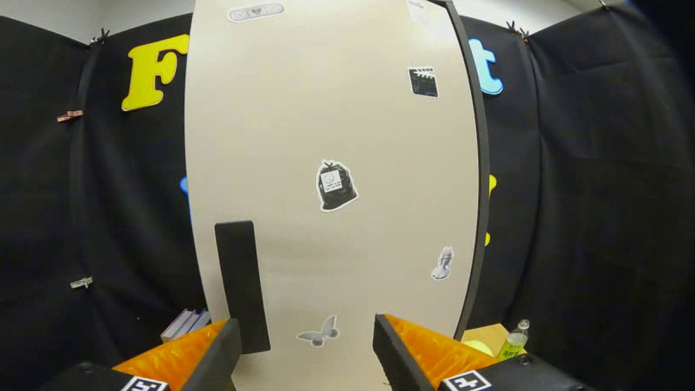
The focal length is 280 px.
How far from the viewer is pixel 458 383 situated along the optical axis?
6.9cm

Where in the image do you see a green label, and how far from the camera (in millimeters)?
(510,350), 488 millimeters

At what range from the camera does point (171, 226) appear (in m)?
0.71

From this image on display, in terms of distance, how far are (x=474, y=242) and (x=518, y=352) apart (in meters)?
0.44

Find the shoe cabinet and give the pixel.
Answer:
[334,140]

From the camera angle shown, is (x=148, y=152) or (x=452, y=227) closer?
(x=452, y=227)

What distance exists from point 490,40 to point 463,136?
0.84m

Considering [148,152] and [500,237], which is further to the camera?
[500,237]

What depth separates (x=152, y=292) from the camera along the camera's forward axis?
702 mm

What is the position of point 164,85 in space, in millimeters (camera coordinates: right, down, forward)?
(-539, -395, 667)

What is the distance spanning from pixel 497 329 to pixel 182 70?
140.0 centimetres

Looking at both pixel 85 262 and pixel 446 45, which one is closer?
pixel 446 45

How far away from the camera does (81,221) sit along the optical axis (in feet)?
1.98

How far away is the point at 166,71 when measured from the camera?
0.66m

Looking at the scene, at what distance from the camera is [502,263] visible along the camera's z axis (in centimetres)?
89.0

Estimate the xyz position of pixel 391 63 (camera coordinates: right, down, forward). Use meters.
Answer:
(0.054, -0.169, 0.283)

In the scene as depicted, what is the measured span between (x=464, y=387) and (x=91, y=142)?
1.07m

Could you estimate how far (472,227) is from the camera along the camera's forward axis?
1.137 feet

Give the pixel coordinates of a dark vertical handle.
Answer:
[242, 285]

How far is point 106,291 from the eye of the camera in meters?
0.62
